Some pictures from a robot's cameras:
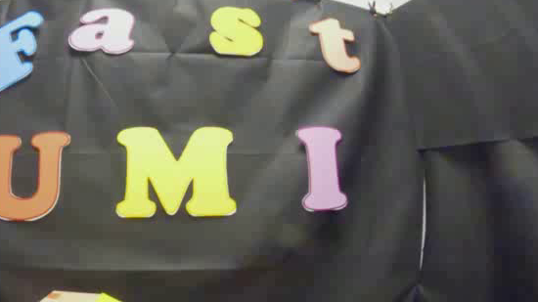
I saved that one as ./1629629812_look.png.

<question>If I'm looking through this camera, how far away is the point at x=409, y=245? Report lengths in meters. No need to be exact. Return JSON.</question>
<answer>{"estimate_m": 1.15}</answer>
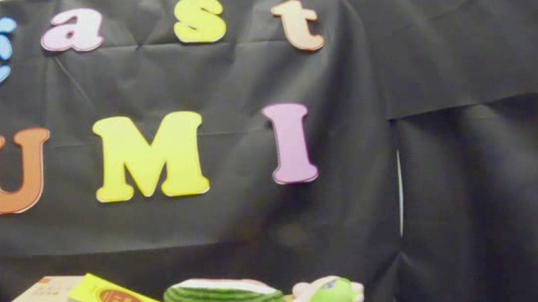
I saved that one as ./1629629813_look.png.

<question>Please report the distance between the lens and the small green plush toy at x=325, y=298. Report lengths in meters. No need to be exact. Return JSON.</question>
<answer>{"estimate_m": 0.72}</answer>
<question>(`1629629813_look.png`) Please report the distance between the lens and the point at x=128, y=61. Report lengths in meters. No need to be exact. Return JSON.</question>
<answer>{"estimate_m": 1.10}</answer>
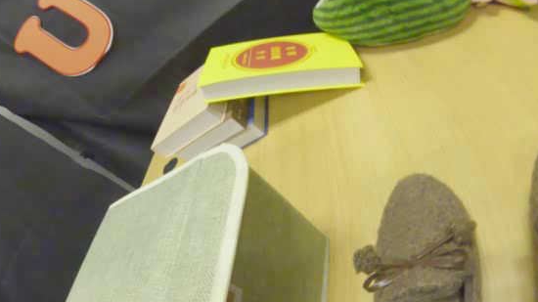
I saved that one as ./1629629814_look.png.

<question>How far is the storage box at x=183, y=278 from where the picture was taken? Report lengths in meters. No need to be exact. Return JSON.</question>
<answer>{"estimate_m": 0.16}</answer>
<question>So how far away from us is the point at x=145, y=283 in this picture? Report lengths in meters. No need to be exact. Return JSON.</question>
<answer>{"estimate_m": 0.18}</answer>
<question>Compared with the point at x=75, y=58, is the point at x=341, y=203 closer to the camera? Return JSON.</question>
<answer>{"estimate": true}</answer>
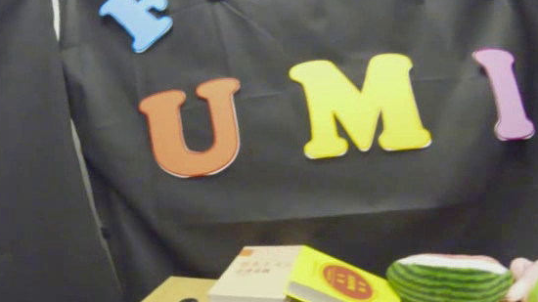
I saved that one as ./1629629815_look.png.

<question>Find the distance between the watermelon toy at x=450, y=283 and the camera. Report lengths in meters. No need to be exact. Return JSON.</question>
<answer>{"estimate_m": 0.55}</answer>
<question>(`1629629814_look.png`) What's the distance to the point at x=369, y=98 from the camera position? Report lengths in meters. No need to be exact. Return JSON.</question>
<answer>{"estimate_m": 0.49}</answer>
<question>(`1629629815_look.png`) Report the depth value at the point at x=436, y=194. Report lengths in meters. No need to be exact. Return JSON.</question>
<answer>{"estimate_m": 0.86}</answer>
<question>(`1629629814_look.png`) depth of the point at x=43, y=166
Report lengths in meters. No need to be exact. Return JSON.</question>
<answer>{"estimate_m": 0.91}</answer>
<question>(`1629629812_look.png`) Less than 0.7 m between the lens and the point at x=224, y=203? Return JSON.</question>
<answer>{"estimate": false}</answer>
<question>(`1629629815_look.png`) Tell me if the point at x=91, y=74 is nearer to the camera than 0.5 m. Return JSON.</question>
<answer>{"estimate": false}</answer>
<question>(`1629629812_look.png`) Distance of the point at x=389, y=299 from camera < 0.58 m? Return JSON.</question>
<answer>{"estimate": false}</answer>
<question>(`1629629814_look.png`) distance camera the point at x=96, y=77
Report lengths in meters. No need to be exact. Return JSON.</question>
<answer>{"estimate_m": 0.87}</answer>
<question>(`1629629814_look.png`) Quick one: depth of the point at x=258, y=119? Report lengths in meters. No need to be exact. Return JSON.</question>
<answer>{"estimate_m": 0.62}</answer>
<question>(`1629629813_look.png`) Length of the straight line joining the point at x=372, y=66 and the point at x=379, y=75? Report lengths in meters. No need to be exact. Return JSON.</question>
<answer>{"estimate_m": 0.05}</answer>
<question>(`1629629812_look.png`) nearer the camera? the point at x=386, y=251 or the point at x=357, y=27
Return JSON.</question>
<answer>{"estimate": "point at x=386, y=251"}</answer>
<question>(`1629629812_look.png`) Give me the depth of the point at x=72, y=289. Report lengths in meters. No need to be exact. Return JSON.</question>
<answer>{"estimate_m": 0.75}</answer>
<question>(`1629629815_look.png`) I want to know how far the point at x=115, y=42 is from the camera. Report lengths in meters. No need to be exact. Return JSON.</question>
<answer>{"estimate_m": 1.09}</answer>
